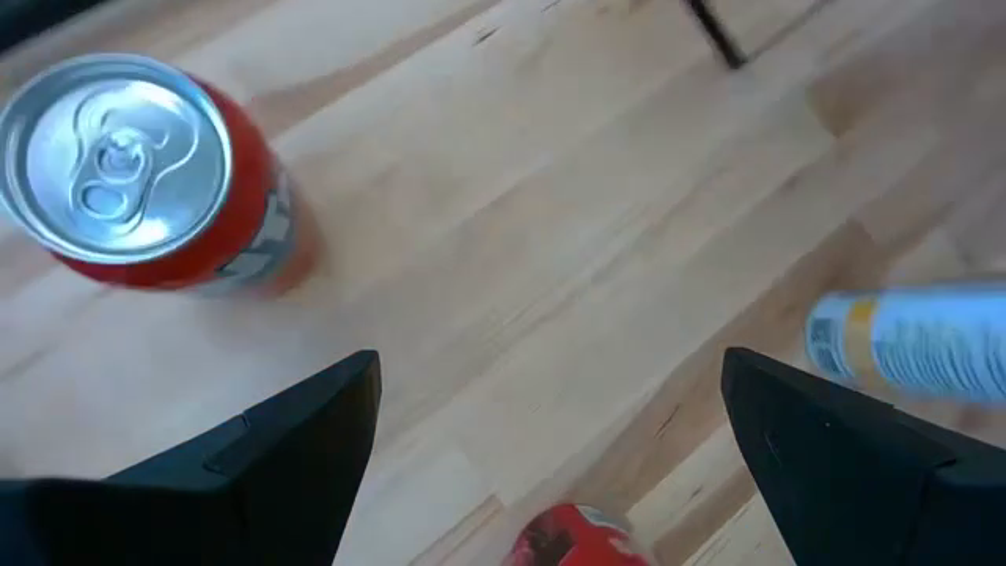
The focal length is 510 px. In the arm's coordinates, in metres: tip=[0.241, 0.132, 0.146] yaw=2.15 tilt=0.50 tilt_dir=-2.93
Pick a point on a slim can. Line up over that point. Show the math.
Slim can: pixel (914, 340)
Going straight down, the gripper lands at: (470, 357)
Gap right in the image ≈ 0.206 m
Gap up in the image ≈ 0.006 m
Image right, in the arm's axes = (cos(yaw), sin(yaw)) = (cos(2.15), sin(2.15)) = (-0.547, 0.837)
Image up, in the arm's axes = (-sin(yaw), cos(yaw)) = (-0.837, -0.547)
Move = gap right × image right + gap up × image up = 0.206 × (-0.547, 0.837) + 0.006 × (-0.837, -0.547) = (-0.118, 0.169) m
New position = tip + move = (0.241, 0.132) + (-0.118, 0.169) = (0.123, 0.301) m
Length of the move = √((-0.118)² + 0.169²) = 0.206 m
Lined up already (within 0.02 m)? 0.206 ≥ 0.02, so no
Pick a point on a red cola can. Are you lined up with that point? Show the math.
Red cola can: pixel (148, 187)
Going straight down, the gripper lands at: (470, 357)
Gap right in the image ≈ -0.098 m
Gap up in the image ≈ 0.047 m
Image right, in the arm's axes = (cos(yaw), sin(yaw)) = (cos(2.15), sin(2.15)) = (-0.547, 0.837)
Image up, in the arm's axes = (-sin(yaw), cos(yaw)) = (-0.837, -0.547)
Move = gap right × image right + gap up × image up = -0.098 × (-0.547, 0.837) + 0.047 × (-0.837, -0.547) = (0.014, -0.108) m
New position = tip + move = (0.241, 0.132) + (0.014, -0.108) = (0.255, 0.024) m
Length of the move = √(0.014² + (-0.108)²) = 0.109 m
Lined up (within 0.02 m)? 0.109 ≥ 0.02, so no
